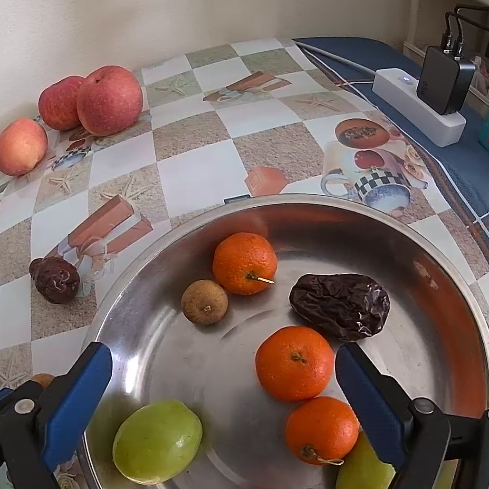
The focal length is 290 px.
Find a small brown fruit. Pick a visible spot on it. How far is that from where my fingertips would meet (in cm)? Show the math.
Where the fingertips would meet: pixel (223, 345), depth ≈ 12.9 cm
Small brown fruit: pixel (203, 302), depth ≈ 15.8 cm
Ahead = object depth − fingertip depth = 15.8 − 12.9 = 2.9 cm
Right of the fingertips ≈ -1.1 cm
Down from the fingertips ≈ -1.6 cm
Straight-line distance = √(ahead² + right² + down²) = √(2.9² + (-1.1)² + (-1.6)²) = 3.5 cm
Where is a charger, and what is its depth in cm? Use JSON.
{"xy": [443, 98], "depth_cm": 18.1}
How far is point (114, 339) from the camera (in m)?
0.152
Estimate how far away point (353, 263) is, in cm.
16.8
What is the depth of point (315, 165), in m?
0.209
